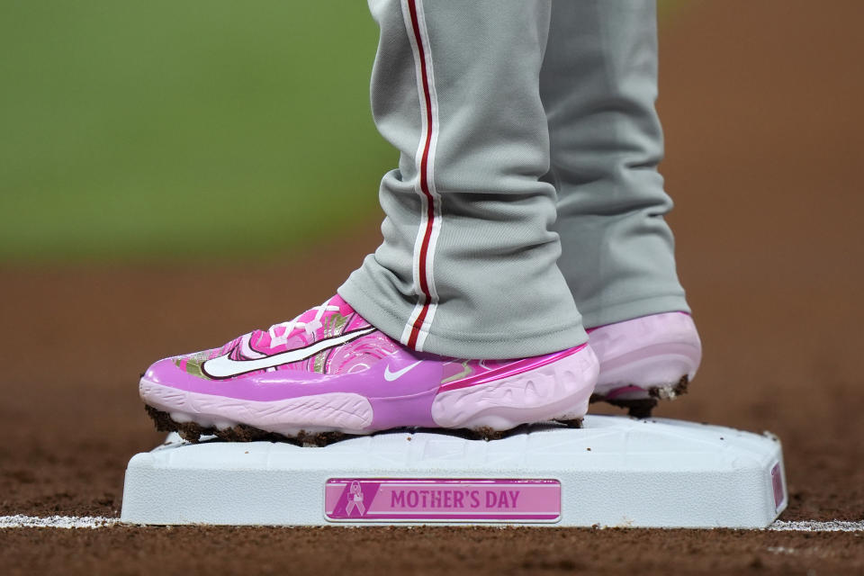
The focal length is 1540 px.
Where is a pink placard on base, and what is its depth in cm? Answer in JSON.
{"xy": [441, 499], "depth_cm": 104.8}
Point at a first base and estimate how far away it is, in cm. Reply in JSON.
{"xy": [472, 478], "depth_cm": 104.6}
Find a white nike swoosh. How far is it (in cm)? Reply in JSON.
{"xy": [276, 360], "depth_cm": 110.9}
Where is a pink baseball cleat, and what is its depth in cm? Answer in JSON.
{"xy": [355, 385], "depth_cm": 109.3}
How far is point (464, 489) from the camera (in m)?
1.046
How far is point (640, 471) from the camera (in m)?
1.046
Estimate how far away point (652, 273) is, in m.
1.227
